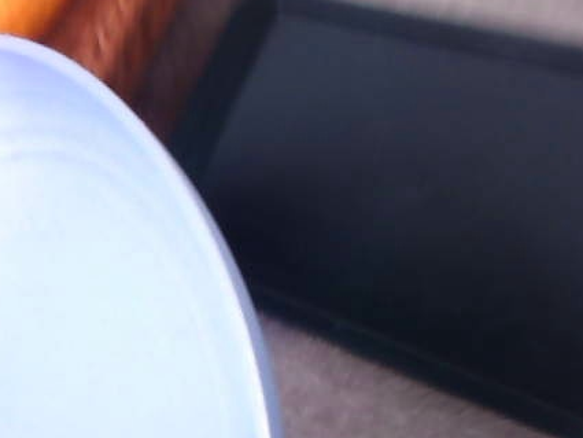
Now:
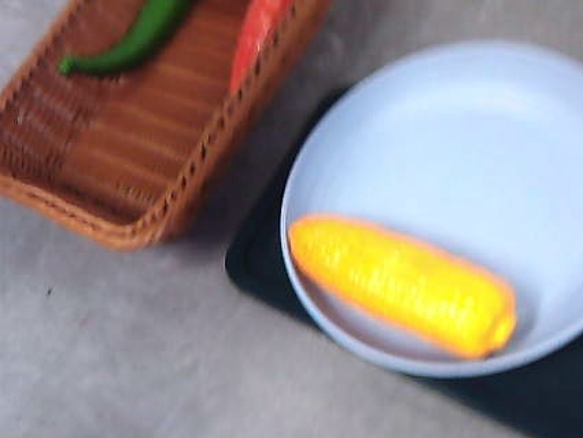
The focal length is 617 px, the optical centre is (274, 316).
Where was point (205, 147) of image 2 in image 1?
hidden
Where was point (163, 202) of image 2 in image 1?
hidden
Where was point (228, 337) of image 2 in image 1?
hidden
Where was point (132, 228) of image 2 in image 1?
hidden
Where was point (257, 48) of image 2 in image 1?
out of view
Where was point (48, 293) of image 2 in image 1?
out of view
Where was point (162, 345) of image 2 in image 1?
hidden
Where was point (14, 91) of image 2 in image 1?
out of view
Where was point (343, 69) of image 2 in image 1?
out of view
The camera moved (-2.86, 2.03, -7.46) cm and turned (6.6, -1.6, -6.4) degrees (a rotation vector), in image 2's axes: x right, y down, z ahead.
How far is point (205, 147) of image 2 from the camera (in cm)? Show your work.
Same point in image 1: hidden, so can't triangulate
Depth by eye ≈ 37.7 cm
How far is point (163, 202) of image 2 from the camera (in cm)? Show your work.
Same point in image 1: hidden, so can't triangulate
Depth by eye ≈ 36.5 cm
